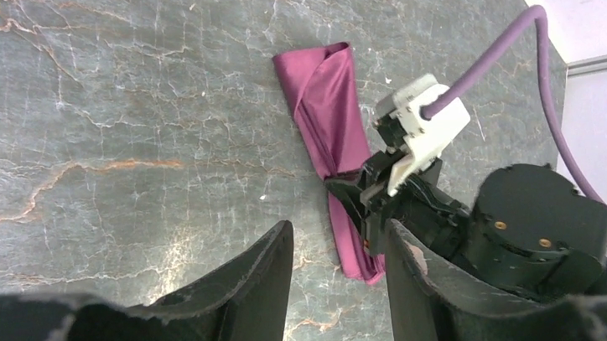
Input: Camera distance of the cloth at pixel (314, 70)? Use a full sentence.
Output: The range from the camera to the cloth is 36.7 cm.
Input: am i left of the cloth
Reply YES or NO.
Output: NO.
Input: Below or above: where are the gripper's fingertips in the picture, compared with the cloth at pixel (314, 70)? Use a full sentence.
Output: In the picture, the gripper's fingertips are below the cloth at pixel (314, 70).
